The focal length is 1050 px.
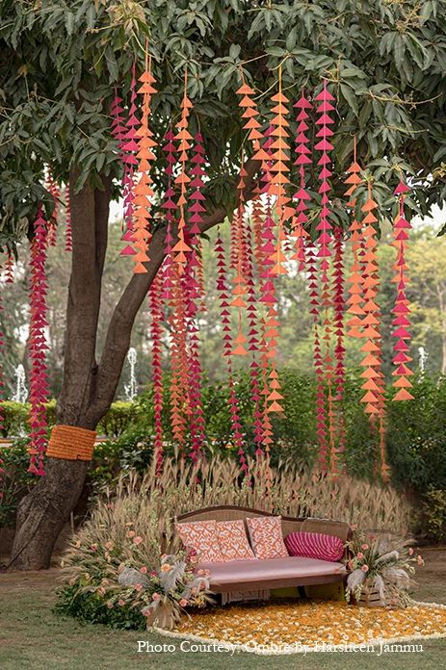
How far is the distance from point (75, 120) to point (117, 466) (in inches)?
180

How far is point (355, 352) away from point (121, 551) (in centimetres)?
2076

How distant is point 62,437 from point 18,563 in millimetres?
1026

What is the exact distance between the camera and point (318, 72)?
5.12 m

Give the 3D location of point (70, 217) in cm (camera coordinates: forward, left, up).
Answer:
(783, 114, 88)

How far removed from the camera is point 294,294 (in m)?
28.2

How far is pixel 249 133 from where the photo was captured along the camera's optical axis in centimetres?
525

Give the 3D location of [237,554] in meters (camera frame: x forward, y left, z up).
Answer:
(6.55, -0.09, -1.37)

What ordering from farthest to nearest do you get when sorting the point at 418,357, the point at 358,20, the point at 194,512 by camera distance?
the point at 418,357, the point at 194,512, the point at 358,20

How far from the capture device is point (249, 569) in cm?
611

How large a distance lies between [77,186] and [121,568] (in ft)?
7.04

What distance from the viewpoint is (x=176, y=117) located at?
5801 mm

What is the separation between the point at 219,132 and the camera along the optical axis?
6473mm

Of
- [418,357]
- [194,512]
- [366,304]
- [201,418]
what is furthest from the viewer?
[418,357]

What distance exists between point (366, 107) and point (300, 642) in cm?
273

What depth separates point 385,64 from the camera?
539 cm

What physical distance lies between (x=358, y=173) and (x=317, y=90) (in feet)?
1.58

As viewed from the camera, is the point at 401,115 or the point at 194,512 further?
the point at 194,512

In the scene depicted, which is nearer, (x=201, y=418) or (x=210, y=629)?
(x=210, y=629)

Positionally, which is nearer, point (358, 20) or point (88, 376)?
point (358, 20)

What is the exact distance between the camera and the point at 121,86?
19.0ft

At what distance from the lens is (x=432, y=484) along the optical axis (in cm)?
992

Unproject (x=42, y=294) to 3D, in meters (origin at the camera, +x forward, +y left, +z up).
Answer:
(7.09, 1.22, 0.28)
